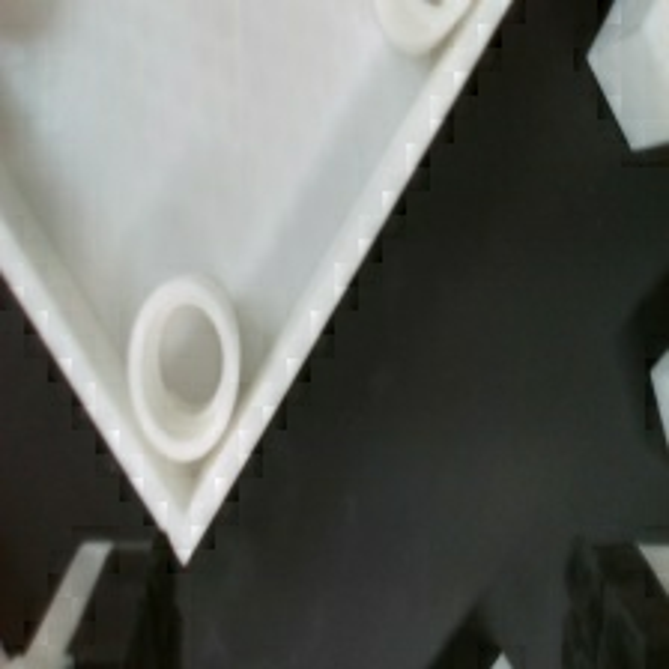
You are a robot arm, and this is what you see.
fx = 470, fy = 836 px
What distance is there between the spot at x=512, y=353 and the spot at x=333, y=276, in cm? A rough figure will do.
9 cm.
Is the spot at x=49, y=67 nearer the camera than the spot at x=542, y=156 is? (yes/no)
Yes.
How much distance separates the camera from the spot at x=333, y=276, in cm? A rough figure will do.
15 cm.
Tell me: the spot at x=512, y=353 or the spot at x=192, y=330, which is nearer the camera?
The spot at x=192, y=330.
